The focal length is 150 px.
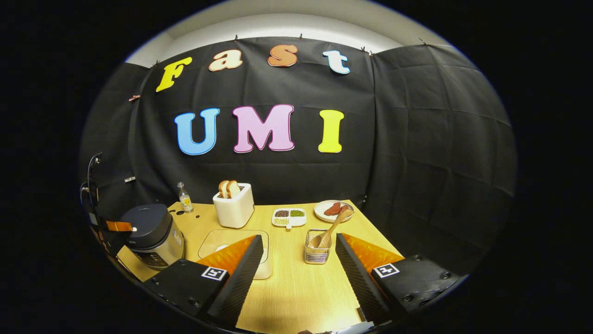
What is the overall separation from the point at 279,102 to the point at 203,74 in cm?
59.1

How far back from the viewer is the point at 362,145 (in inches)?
39.04

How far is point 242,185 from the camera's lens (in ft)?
2.26

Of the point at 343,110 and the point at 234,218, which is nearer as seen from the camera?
the point at 234,218

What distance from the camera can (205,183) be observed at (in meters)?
0.80

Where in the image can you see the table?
(297,287)

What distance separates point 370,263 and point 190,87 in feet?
3.80

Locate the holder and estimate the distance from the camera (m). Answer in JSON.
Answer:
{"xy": [318, 253], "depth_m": 0.358}

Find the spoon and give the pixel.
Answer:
[331, 227]

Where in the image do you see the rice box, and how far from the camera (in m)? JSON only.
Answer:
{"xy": [264, 268], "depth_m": 0.310}

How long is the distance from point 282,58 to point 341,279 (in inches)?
50.60

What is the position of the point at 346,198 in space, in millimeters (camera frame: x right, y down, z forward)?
(370, 231, 1051)

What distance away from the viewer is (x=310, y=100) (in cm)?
83.9

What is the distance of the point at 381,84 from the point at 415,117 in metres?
0.44

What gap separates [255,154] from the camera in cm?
83.6

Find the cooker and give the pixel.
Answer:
(151, 231)

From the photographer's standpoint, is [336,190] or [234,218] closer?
[234,218]

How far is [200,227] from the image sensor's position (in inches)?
21.17

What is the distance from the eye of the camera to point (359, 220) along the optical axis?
61.6cm

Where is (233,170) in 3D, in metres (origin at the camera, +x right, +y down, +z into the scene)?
(-0.378, -0.007, 0.826)

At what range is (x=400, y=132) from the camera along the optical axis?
799mm

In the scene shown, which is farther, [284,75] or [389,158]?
[389,158]
